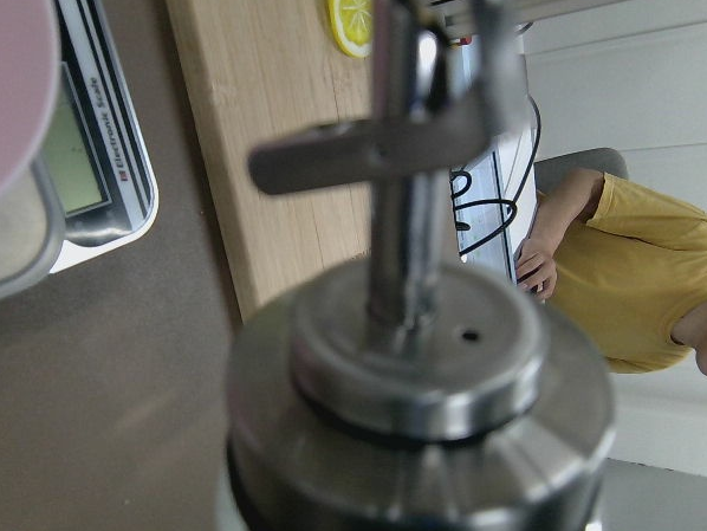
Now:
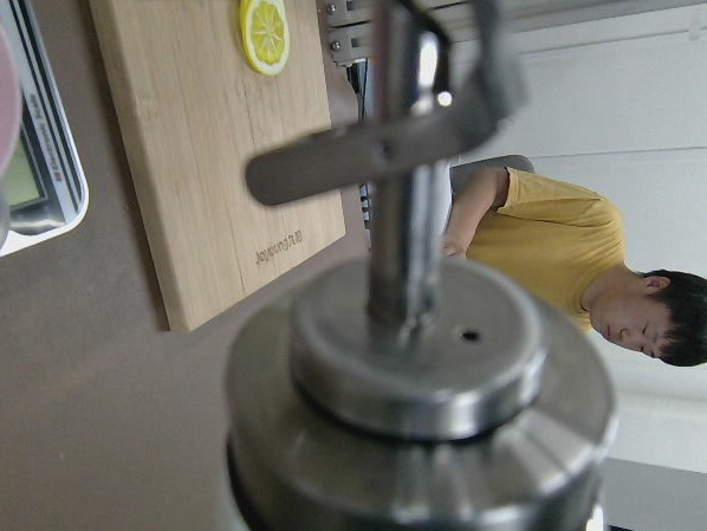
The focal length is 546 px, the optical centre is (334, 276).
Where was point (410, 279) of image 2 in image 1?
moved
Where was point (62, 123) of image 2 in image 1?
[128, 113]
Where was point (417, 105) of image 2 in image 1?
moved
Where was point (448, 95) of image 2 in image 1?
moved
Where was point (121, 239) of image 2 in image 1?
[195, 248]
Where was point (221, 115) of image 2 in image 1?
[307, 102]
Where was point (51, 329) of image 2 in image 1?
[115, 355]
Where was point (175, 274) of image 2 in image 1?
[255, 288]
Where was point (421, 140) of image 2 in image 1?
moved
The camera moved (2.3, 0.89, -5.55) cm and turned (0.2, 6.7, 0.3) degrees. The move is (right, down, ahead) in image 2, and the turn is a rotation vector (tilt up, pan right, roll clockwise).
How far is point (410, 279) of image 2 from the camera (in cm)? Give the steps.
Same point in image 1: it moved, so can't triangulate
Depth ≈ 11.5 cm
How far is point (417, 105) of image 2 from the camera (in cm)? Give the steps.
Same point in image 1: it moved, so can't triangulate
Depth ≈ 10.2 cm
